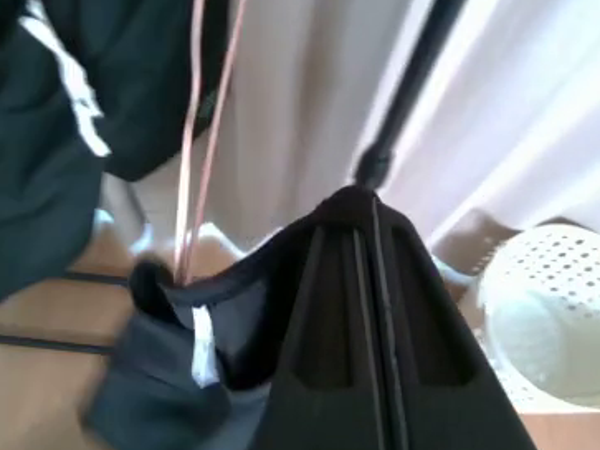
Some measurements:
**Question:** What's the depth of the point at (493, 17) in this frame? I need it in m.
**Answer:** around 0.651 m

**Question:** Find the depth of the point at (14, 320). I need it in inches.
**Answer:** around 48.1 in

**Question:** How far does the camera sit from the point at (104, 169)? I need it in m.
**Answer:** around 0.645 m

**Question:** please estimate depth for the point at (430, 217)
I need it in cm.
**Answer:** around 104.9 cm

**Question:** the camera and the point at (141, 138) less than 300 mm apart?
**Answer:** no

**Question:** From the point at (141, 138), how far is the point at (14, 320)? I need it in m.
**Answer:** around 0.814 m

